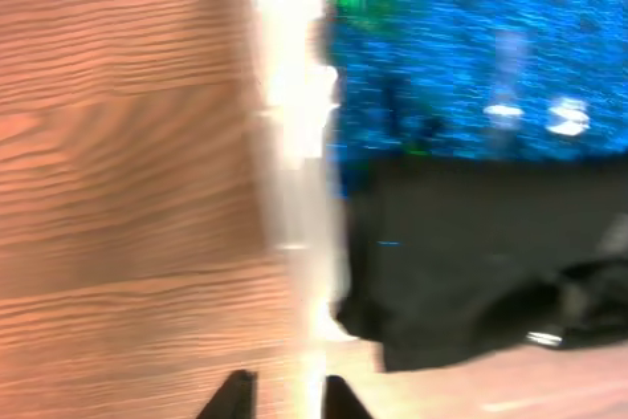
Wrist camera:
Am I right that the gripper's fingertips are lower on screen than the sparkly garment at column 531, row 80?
Yes.
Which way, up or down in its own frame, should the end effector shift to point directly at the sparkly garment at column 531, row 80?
Up.
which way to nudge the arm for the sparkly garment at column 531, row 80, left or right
Right.
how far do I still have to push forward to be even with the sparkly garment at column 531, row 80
6.2in.
